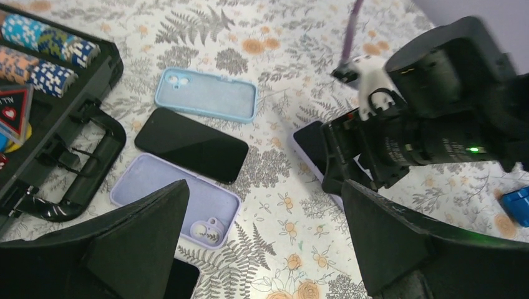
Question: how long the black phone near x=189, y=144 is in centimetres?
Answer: 14.6 cm end to end.

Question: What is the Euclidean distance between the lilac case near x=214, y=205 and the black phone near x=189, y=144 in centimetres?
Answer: Around 9.2 cm.

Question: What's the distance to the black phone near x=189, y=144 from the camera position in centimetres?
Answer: Approximately 37.3 cm.

